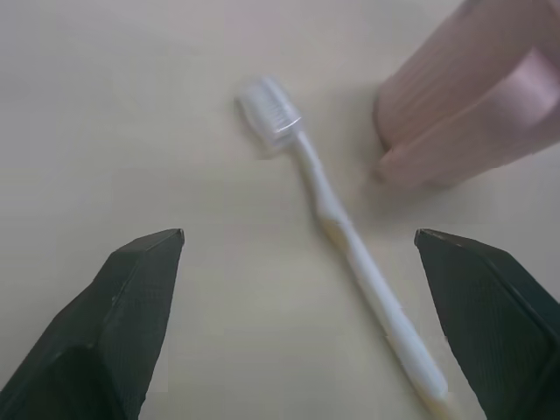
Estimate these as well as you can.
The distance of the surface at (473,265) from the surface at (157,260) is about 2.8in.
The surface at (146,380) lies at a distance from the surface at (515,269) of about 3.1in.
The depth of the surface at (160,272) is 3.2in.
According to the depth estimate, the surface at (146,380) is 2.8in from the camera.
